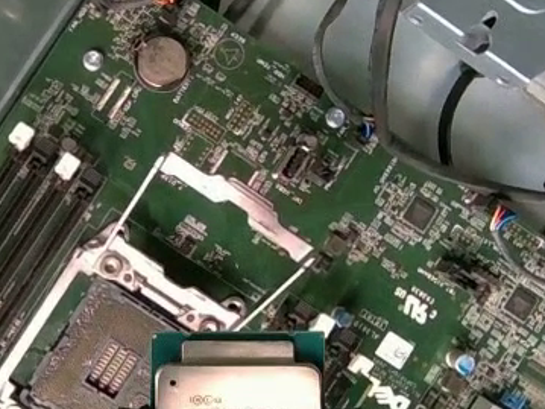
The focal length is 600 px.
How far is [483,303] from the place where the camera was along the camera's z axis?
26.2 cm

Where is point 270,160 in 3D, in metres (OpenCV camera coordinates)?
(-0.001, -0.018, 0.247)

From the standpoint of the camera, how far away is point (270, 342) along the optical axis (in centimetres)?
15.4

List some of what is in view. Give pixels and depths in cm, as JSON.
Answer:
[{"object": "cpu cover", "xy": [260, 216], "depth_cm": 24.5}]

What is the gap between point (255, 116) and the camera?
0.806 ft

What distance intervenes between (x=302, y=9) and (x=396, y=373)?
6.29 inches

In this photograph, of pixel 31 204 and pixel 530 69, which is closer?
pixel 530 69

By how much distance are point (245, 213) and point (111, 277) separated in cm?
5.9

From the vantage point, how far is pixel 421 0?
170 millimetres

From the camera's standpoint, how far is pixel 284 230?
0.247m

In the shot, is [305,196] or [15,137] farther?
[305,196]

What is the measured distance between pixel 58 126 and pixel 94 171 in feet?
0.102

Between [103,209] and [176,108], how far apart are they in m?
0.050

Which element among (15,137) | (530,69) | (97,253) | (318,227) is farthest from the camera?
(318,227)

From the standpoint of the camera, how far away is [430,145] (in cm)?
27.4

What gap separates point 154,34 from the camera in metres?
0.234

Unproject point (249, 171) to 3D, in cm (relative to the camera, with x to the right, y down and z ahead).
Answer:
(-1.0, -1.4, 24.6)

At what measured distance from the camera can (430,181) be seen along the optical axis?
0.850 ft
